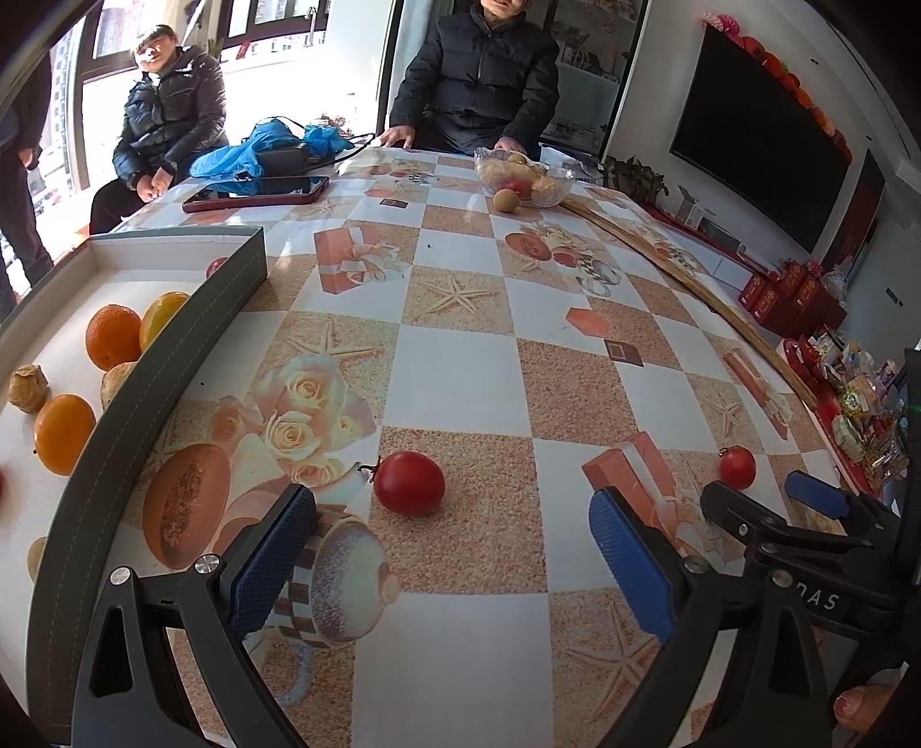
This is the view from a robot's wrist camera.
1. What does the red fruit seen at (407, 479) measure across in mm? Answer in JSON.
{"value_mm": 23}
2. In this picture, how far from the camera is the red fruit seen at (407, 479) in mm? Answer in JSON.
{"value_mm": 109}
3. How far into the scene is the phone, counting from the camera in mm? Answer in JSON.
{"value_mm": 293}
